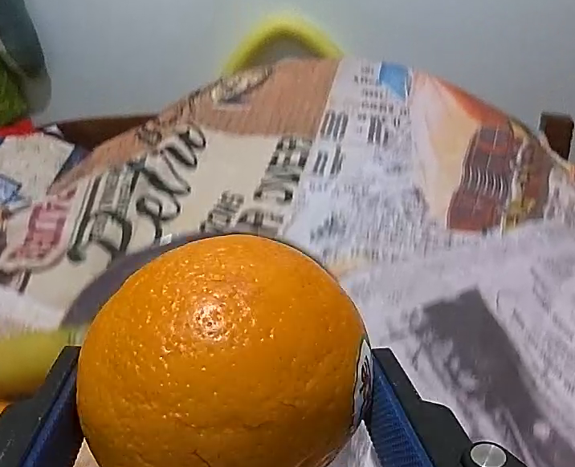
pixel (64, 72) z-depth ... 63.7 in
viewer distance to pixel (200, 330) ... 3.3 in
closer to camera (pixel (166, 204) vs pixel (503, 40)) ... pixel (166, 204)
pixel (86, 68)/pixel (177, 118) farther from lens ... pixel (86, 68)
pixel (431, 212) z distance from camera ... 18.0 in
